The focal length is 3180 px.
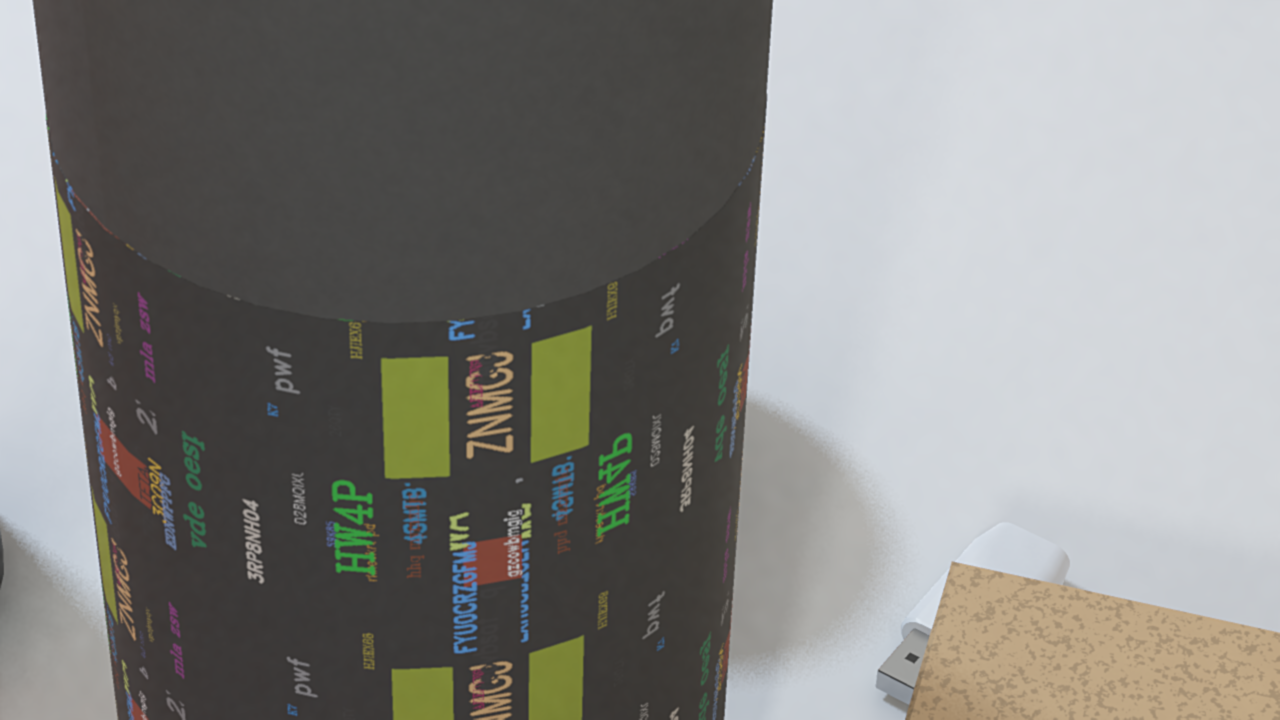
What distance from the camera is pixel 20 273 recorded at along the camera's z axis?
0.601 metres

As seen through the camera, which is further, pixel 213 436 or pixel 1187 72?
pixel 1187 72

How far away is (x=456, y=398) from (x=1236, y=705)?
0.468 ft

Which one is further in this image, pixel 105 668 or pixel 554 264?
pixel 105 668

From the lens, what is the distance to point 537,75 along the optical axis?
339 mm

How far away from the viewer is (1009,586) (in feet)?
1.534

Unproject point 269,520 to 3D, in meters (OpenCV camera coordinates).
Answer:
(-0.045, 0.019, 0.382)

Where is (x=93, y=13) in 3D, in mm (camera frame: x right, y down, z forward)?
(-60, -38, 347)

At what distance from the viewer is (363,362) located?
36.2cm

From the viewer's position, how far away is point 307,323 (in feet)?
1.178

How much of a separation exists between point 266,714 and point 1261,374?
0.815 feet

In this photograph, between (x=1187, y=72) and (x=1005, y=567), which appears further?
(x=1187, y=72)

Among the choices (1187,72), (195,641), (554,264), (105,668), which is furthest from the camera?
(1187,72)

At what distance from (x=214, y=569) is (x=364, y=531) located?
0.080 feet

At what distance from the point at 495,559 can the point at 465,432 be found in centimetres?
2.2

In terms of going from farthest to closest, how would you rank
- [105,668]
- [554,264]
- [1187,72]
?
[1187,72], [105,668], [554,264]

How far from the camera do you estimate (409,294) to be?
35.5 centimetres

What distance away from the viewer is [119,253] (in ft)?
1.210

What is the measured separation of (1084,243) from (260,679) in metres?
0.260

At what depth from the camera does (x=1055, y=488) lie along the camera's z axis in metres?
0.565

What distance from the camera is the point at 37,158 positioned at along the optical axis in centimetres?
62.7

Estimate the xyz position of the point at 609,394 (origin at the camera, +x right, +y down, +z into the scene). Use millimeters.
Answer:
(-4, 4, 376)
